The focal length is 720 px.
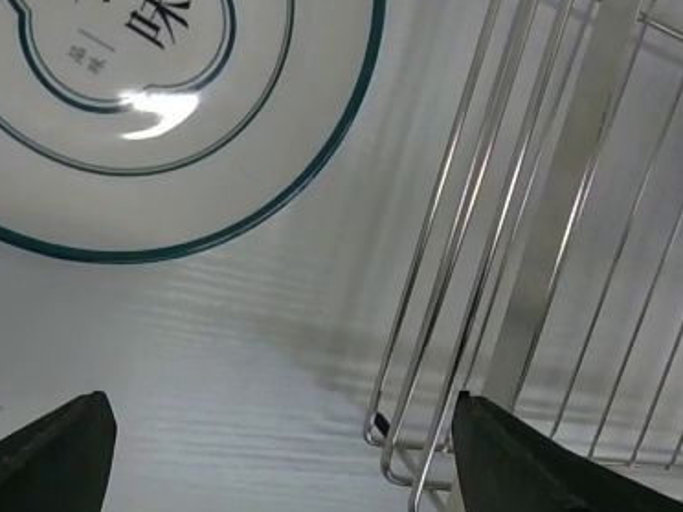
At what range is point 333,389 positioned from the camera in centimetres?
30.4

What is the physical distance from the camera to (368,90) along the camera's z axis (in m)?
0.282

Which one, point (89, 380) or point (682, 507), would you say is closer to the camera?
point (682, 507)

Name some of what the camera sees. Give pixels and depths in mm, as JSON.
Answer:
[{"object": "rack", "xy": [566, 180], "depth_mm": 200}]

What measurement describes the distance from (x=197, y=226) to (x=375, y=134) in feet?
0.259

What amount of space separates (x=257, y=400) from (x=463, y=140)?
0.449 ft

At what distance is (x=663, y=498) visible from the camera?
0.088 m

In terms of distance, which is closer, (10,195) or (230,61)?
(10,195)

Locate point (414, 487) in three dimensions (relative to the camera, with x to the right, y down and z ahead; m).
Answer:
(0.033, 0.106, 0.322)

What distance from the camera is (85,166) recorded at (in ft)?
0.799

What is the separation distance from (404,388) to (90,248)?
145mm

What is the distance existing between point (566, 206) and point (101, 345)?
0.167m

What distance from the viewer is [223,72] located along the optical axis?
0.842 feet

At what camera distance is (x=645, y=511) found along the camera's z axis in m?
0.082

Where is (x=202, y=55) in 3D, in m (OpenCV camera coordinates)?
(-0.048, -0.069, 0.253)

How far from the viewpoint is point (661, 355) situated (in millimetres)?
384

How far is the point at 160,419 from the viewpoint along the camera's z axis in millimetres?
274

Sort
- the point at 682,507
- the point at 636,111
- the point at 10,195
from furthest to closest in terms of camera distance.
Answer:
the point at 636,111 > the point at 10,195 > the point at 682,507
